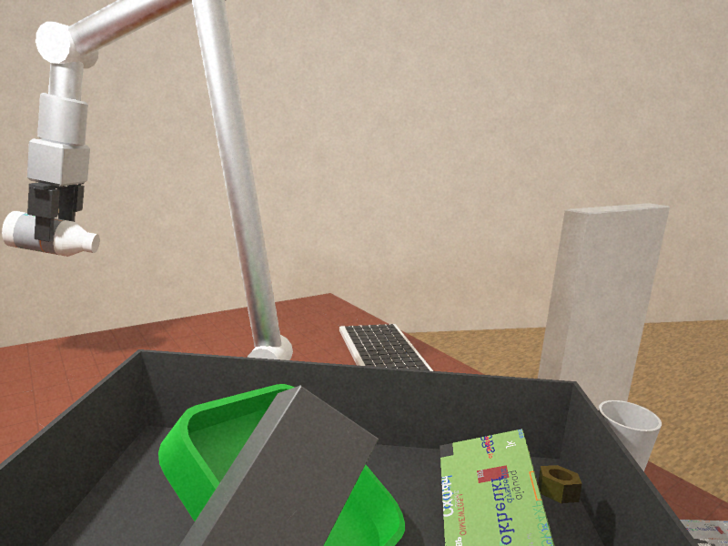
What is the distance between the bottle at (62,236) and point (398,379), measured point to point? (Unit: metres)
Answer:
About 0.539 m.
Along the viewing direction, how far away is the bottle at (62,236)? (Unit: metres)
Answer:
About 0.729 m.
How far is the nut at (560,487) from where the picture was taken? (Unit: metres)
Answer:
About 0.501 m.
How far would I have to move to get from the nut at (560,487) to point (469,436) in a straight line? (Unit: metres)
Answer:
About 0.186 m.
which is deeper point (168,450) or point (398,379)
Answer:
Point (398,379).
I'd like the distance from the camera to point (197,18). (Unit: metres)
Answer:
About 0.612 m.
